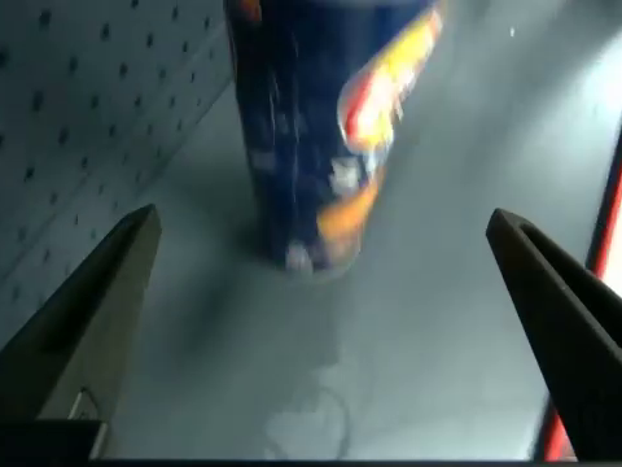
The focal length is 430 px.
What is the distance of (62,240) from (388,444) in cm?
21.7

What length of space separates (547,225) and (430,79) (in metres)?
0.147

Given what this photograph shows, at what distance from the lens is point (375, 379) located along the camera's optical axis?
0.249 metres

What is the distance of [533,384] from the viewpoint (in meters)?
0.247

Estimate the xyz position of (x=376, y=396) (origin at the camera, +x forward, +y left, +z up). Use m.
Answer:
(0.245, -0.038, -0.093)

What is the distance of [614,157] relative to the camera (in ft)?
1.035

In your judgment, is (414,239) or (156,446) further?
(414,239)

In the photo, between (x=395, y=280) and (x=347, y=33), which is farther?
(x=395, y=280)

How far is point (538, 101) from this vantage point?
13.36 inches

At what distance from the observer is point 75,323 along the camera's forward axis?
85 mm

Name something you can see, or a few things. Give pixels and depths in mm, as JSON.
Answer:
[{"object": "blue can", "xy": [315, 130], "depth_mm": 135}]

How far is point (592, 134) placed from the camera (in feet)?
1.065

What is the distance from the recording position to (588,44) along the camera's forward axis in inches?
14.41

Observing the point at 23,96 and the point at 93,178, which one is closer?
the point at 23,96

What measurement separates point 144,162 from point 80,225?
59mm

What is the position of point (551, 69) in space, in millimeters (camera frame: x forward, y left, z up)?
(355, -195, 133)

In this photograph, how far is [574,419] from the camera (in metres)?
0.088

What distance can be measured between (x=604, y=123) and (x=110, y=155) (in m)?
0.351
